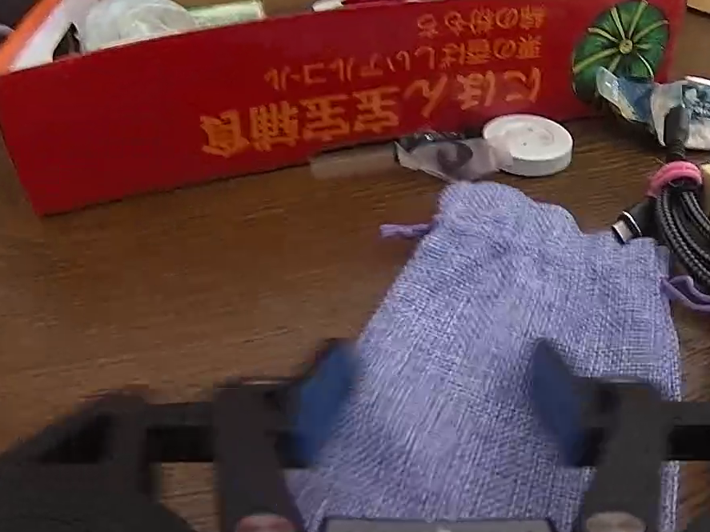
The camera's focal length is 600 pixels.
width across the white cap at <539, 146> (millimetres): 36
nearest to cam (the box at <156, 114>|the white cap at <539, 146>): box
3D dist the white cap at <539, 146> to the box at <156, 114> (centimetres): 16.2
